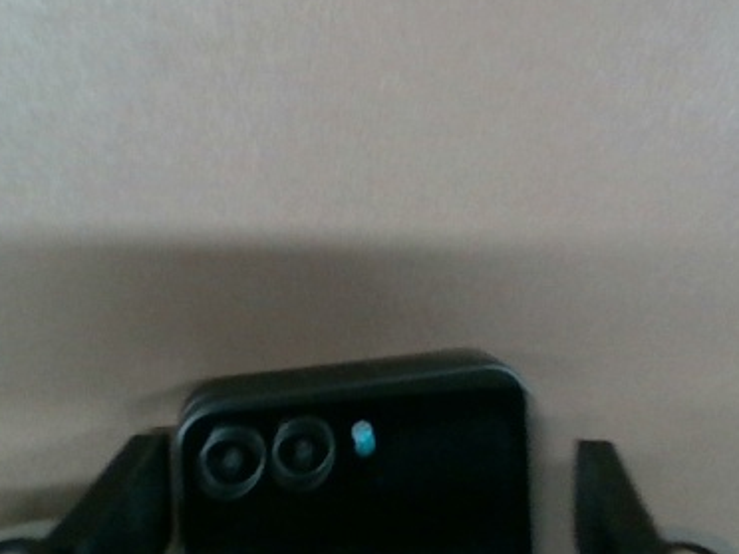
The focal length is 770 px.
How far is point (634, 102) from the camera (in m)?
0.180
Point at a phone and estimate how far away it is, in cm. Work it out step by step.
Location: (356, 493)
Opposite edges: (178, 507), (529, 495)
Size in the image = √((529 − 178)² + (507 − 495)²) = 351 px
Real size ≈ 6.5 cm
Depth = focal length × real size / size in the image = 770 × 6.5 / 351 = 14.3 cm
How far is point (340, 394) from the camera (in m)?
0.140
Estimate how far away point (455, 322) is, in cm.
16.9
